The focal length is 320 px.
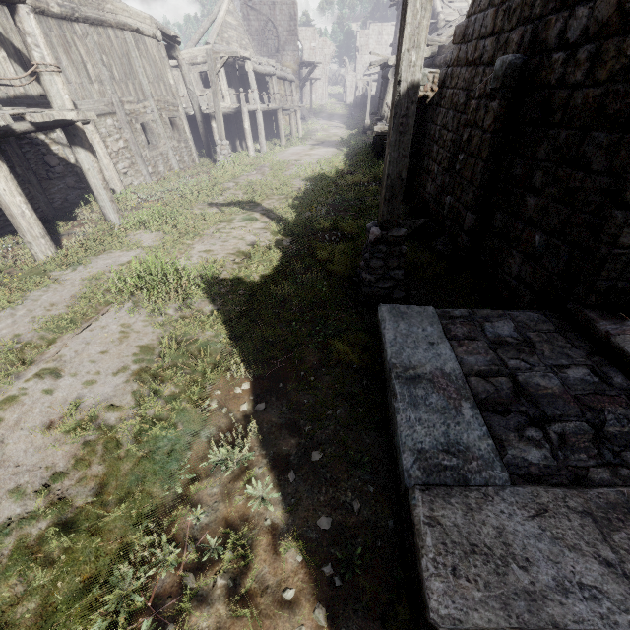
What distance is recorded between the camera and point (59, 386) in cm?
368

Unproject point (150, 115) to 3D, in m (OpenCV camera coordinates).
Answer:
(-6.98, -8.44, 13.34)

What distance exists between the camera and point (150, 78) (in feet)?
44.0

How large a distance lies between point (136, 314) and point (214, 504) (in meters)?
3.26

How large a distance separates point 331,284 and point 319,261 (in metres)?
1.05

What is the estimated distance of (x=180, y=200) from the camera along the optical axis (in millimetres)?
9672

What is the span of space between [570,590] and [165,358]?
13.3 feet

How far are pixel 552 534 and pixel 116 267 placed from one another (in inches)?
286

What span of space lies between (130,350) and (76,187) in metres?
8.91

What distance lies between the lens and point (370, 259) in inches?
198

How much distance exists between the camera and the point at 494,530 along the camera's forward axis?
1.98 m

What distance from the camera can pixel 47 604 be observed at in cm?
217

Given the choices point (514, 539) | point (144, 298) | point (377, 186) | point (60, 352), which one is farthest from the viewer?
point (377, 186)

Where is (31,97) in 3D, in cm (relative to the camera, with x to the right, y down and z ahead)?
(-776, -595, 864)

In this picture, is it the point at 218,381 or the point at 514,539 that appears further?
the point at 218,381

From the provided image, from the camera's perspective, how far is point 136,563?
248cm

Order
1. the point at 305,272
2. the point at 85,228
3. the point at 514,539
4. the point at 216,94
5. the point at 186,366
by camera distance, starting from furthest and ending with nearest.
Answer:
the point at 216,94 → the point at 85,228 → the point at 305,272 → the point at 186,366 → the point at 514,539

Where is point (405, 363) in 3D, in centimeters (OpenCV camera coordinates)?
(93, 50, 325)

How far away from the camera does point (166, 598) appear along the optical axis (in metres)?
2.31

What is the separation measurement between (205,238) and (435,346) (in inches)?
238

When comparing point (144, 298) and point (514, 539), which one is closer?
point (514, 539)

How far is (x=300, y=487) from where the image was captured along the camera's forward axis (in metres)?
2.94

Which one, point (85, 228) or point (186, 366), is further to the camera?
point (85, 228)
